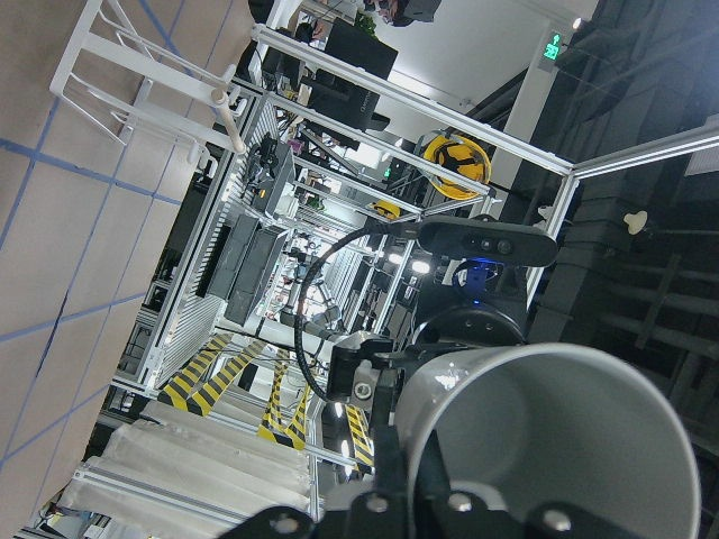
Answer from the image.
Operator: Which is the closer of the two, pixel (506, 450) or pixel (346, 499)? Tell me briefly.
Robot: Pixel (346, 499), I think.
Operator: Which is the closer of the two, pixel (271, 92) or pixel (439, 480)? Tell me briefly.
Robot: Pixel (439, 480), I think.
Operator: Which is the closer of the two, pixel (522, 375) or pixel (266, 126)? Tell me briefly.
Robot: Pixel (522, 375), I think.
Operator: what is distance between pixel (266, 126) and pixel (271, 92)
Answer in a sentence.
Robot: They're about 196 mm apart.
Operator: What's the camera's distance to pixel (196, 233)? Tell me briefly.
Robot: Roughly 1751 mm from the viewpoint.
